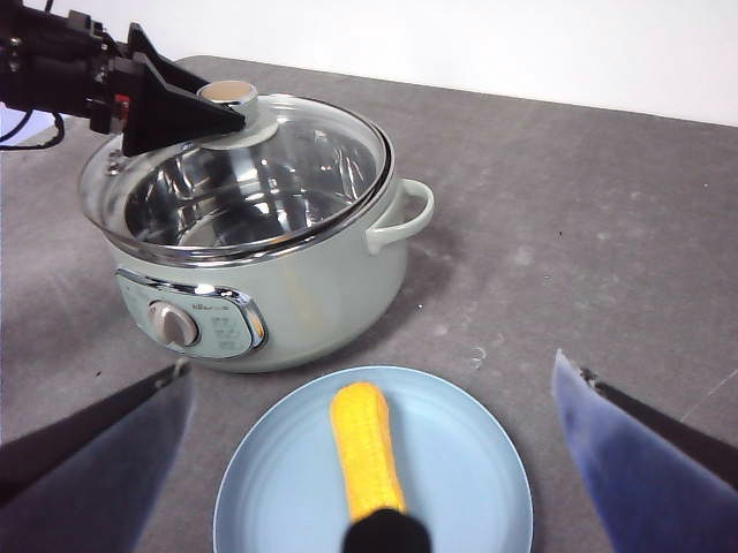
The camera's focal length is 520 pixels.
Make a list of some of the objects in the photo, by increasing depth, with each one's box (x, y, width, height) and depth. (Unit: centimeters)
white electric cooking pot: [80, 85, 354, 287], 34.3 cm
yellow corn cob: [331, 382, 75, 140], 35.3 cm
blue plate: [213, 366, 320, 187], 35.9 cm

